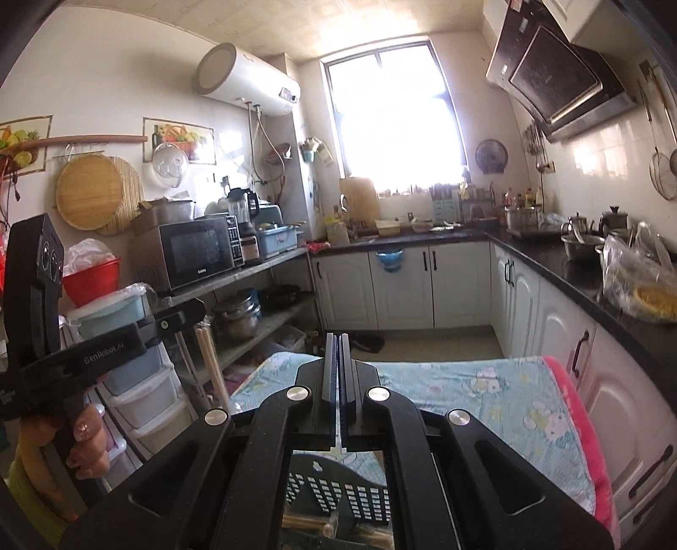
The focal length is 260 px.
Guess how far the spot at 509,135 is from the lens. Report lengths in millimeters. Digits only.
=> 1568
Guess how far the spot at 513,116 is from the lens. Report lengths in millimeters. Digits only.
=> 1501
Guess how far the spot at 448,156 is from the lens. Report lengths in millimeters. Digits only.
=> 1923
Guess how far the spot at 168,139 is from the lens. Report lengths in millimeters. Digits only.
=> 1139
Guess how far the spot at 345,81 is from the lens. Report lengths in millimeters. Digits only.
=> 2075
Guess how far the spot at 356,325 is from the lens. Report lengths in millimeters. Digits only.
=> 1946
